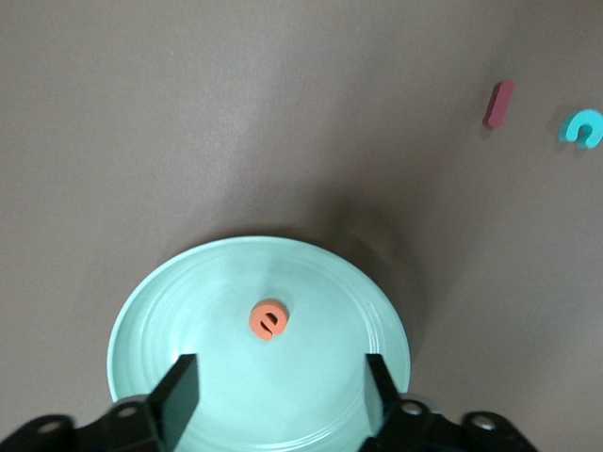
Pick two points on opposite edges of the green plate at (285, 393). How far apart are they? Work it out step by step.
Actual size ≈ 18.8 cm
Edges: (109, 344), (407, 344)
Apparent size = 407 − 109 = 298 px
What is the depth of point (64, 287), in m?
0.246
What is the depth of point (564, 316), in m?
0.262
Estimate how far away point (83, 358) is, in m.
0.259
